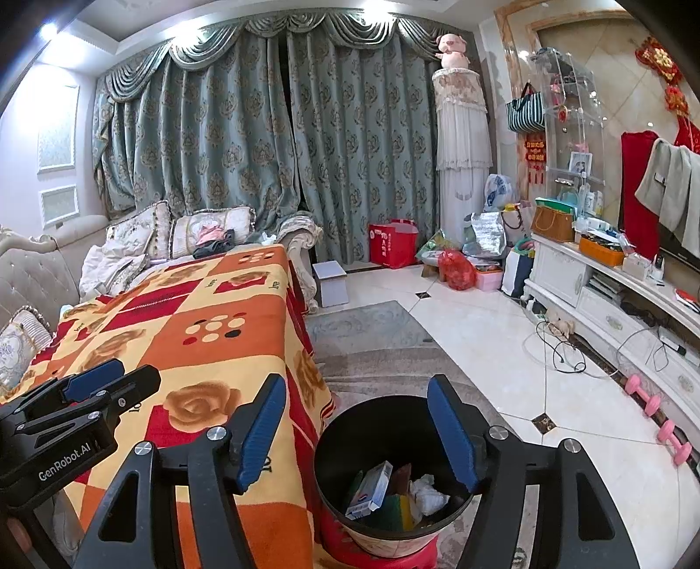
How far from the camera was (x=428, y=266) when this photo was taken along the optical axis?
6.563 feet

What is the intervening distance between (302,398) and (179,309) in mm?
435

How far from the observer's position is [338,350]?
4.143ft

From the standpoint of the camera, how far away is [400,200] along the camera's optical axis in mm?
2270

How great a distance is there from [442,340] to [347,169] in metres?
1.572

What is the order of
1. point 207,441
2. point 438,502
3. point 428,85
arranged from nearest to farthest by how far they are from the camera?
point 207,441 → point 438,502 → point 428,85

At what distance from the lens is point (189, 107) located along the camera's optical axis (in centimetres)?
136.7

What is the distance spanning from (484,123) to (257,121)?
1.868 metres

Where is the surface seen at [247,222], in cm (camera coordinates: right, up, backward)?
(-68.9, 58.5, -161.8)

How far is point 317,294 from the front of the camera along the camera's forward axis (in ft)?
5.427

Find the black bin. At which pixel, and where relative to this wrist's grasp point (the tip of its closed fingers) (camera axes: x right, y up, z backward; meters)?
(385, 464), offset (0.054, -0.222, -0.273)

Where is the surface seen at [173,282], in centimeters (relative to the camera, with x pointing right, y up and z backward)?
(-68.5, 11.1, -86.6)

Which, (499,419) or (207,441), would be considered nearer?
(207,441)

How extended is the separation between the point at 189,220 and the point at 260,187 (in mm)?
586

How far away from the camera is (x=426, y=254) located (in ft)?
6.582

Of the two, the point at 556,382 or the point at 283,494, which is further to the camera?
the point at 556,382

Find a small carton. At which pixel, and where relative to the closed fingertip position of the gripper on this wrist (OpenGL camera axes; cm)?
[371,489], offset (2.8, -23.2, -21.2)

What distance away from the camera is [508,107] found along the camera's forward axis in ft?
4.433

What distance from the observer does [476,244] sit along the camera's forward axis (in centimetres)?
182.2
